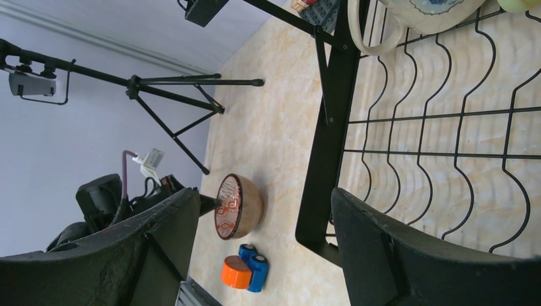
Q1. Someone sees this photo reflected in a mirror. Which half, left or right, should they look at to find the mug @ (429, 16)? Answer in JSON.
A1. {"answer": "left"}

Q2. In a selfie-style mirrored version of this photo, is the mug on the left side? Answer in JSON.
A2. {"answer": "yes"}

